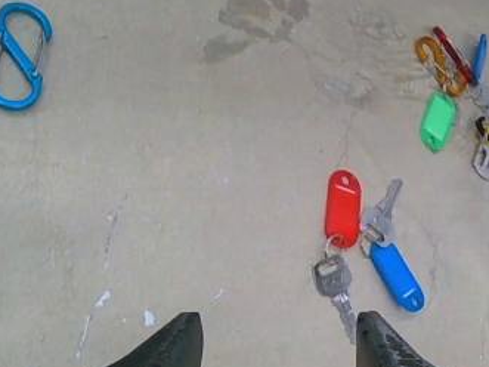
**The silver key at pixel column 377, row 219 is the target. Which way does the blue clip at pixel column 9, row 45 have to move in the image to reach it, right or left?
[1] left [2] right**
[2]

**Horizontal direction for moving the red tag at pixel column 343, row 197 to the blue clip? (left/right)
[1] right [2] left**
[2]

**Would a straight-line move of 20cm from the gripper's fingertips be too short to reach the green tag at pixel column 442, row 111?
[1] No [2] Yes**
[2]

**Is the green tag at pixel column 442, row 111 at a larger or smaller distance from the camera than the blue clip? Select farther or closer.
[1] farther [2] closer**
[1]

**With the red tag at pixel column 343, row 197 as the fixed target, is the blue clip moved down or up in the image?
[1] down [2] up**
[1]

**Would a 10cm advance of the gripper leave its fingertips short of the spot where they're even with the silver key?
[1] Yes [2] No**
[1]

